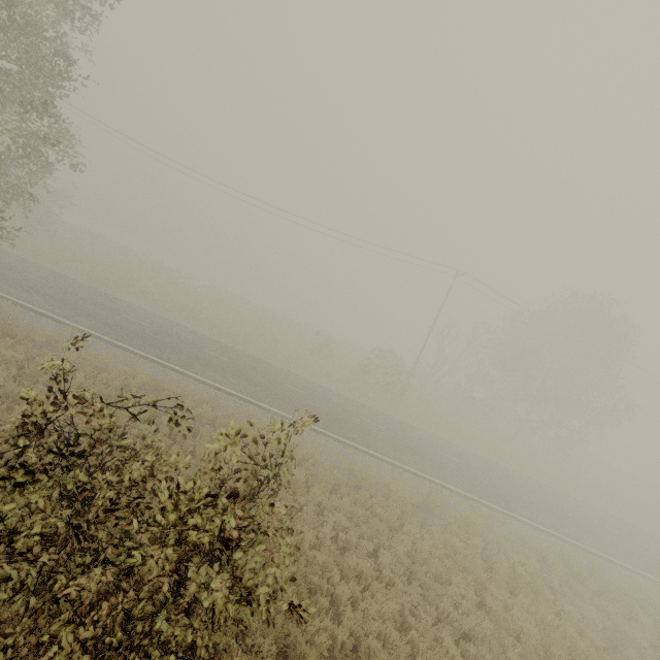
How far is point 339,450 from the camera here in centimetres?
1501

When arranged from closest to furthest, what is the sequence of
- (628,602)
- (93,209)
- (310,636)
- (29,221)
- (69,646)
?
(69,646) → (310,636) → (628,602) → (29,221) → (93,209)

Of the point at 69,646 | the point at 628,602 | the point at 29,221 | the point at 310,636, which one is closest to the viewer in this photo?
the point at 69,646

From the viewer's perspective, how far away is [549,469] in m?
25.8

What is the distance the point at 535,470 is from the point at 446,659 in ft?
74.8

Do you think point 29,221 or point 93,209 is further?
point 93,209

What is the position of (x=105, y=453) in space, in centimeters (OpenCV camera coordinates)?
(-293, 161, 430)

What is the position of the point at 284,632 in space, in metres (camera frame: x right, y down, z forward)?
(-0.91, 6.03, 6.57)

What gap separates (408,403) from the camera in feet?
92.6

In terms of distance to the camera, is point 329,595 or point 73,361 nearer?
point 329,595

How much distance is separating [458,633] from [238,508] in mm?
8347

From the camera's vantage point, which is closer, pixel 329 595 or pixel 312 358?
pixel 329 595

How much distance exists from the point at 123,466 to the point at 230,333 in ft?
71.6

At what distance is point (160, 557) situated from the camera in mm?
3238

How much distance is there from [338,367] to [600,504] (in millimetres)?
22046

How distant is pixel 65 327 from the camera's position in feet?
49.1

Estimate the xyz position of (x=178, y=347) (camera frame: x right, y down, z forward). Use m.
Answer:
(-8.23, 0.93, 17.97)

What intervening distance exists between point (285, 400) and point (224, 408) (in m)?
3.84

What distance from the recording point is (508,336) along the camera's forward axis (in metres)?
33.2

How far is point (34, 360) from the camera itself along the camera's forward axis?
11.5 m

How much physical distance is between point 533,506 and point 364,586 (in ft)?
45.0
